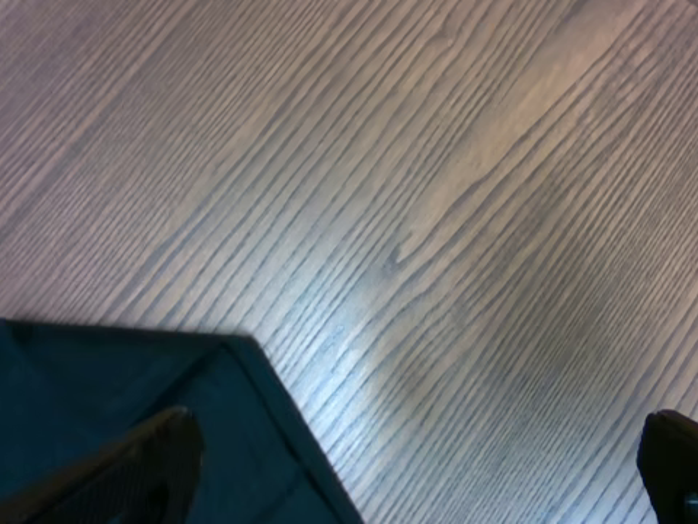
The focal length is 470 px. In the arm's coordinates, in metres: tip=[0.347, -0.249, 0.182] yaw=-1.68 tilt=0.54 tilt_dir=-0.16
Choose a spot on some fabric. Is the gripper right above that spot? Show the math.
Fabric: at (61, 383)
Where the gripper would land: (410, 353)
Gap right in the image ≈ -0.207 m
Gap up in the image ≈ -0.020 m
Image right, in the arm's axes = (cos(yaw), sin(yaw)) = (cos(-1.68), sin(-1.68)) = (-0.109, -0.994)
Image up, in the arm's axes = (-sin(yaw), cos(yaw)) = (0.994, -0.109)
Move = gap right * image right + gap up * image up = -0.207 * (-0.109, -0.994) + (-0.020) * (0.994, -0.109) = (0.003, 0.208) m
Target = tip + move = (0.347, -0.249) + (0.003, 0.208) = (0.350, -0.041) m
Distance to move = sqrt(0.003^2 + 0.208^2) = 0.208 m
Lined up (within 0.02 m)? 0.208 >= 0.02, so no
